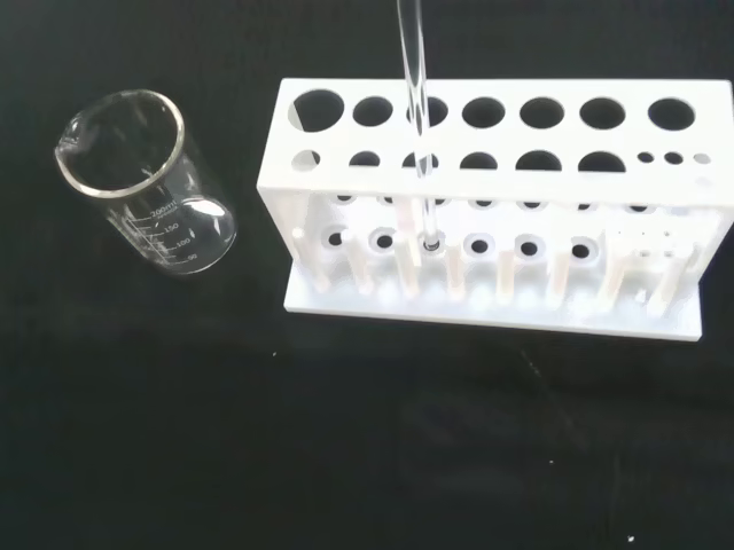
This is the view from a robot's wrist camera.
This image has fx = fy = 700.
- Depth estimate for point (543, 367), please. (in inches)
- Maybe 14.9 inches.
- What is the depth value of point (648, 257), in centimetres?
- About 37.6 centimetres from the camera.
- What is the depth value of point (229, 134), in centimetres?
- Close to 48.3 centimetres.
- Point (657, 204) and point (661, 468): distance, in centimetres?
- Close to 13.2 centimetres.
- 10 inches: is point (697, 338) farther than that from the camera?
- Yes.
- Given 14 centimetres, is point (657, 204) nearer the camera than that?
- No.
